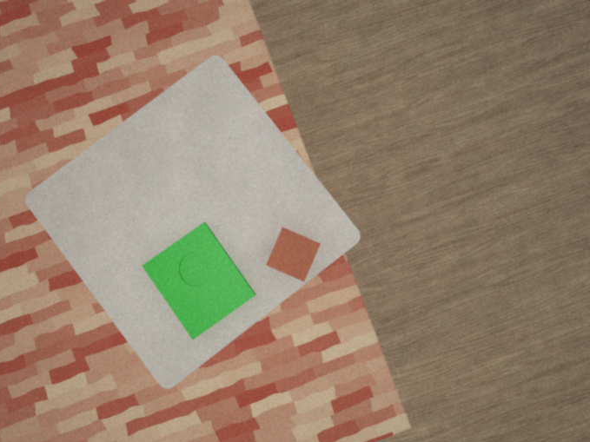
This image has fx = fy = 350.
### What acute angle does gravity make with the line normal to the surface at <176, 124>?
Approx. 0°

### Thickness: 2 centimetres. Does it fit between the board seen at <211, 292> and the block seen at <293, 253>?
Yes

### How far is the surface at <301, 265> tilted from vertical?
Approx. 90°

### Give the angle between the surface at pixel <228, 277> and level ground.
Approx. 0°

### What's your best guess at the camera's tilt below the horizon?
Approx. 84°

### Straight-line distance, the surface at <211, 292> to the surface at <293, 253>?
Approx. 10 centimetres

